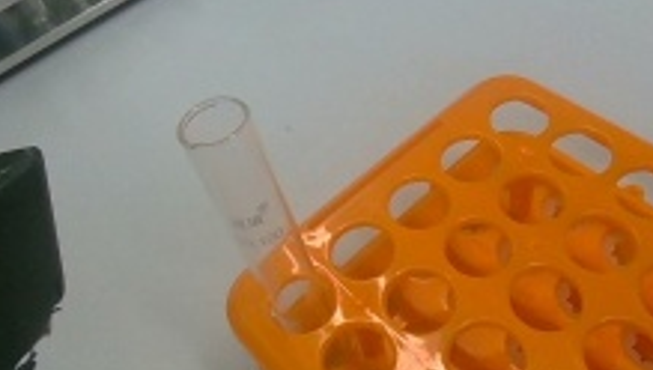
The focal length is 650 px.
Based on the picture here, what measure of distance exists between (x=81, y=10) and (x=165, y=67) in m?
0.065

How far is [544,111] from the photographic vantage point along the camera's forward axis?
8.04 inches

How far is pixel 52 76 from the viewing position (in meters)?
0.339

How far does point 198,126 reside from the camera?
0.130m

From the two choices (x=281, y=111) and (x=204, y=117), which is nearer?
(x=204, y=117)

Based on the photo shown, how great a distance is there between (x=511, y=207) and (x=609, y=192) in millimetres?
27

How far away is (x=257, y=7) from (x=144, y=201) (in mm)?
130

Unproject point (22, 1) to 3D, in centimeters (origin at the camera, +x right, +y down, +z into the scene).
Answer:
(-16.2, -9.8, 34.3)

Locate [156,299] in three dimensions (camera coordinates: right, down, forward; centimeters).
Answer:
(-6.3, 4.3, 24.3)

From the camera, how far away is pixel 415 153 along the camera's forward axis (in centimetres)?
20.1

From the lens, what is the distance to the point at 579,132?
19.6 cm

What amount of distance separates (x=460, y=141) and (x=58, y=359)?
0.162m

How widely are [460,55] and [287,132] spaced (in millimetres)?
87

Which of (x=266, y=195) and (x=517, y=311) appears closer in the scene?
(x=266, y=195)

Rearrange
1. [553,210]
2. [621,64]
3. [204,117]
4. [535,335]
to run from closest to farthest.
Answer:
[204,117] < [535,335] < [553,210] < [621,64]

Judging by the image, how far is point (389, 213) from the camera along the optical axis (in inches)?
7.47

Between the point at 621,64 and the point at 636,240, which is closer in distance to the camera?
the point at 636,240

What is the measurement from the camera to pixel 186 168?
282 mm

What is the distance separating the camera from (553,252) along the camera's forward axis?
172mm

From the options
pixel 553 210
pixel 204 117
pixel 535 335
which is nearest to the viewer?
pixel 204 117

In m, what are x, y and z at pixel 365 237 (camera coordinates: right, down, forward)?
(0.012, 0.015, 0.192)

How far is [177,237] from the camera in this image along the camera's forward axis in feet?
0.853

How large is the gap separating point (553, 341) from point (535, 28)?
184 mm
